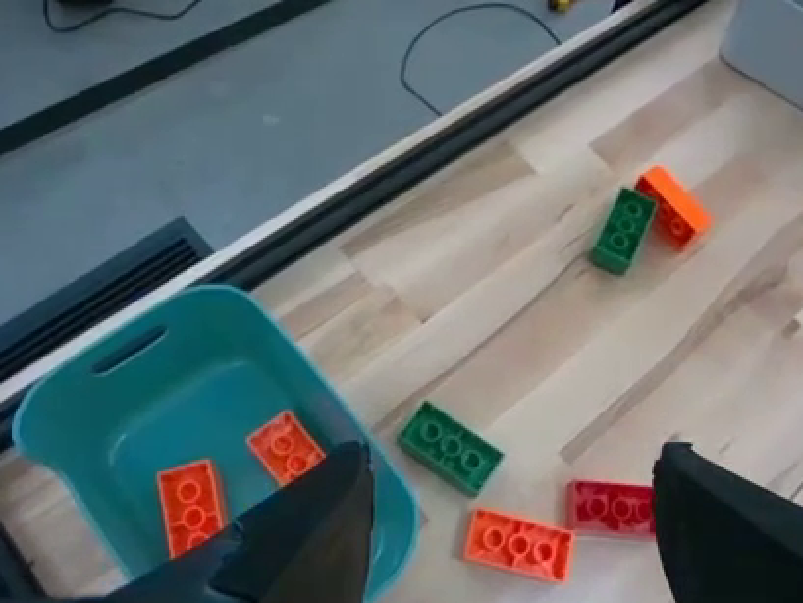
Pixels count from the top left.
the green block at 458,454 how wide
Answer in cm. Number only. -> 3.5
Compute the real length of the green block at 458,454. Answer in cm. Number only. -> 6.1
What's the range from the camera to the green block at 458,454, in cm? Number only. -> 41.4
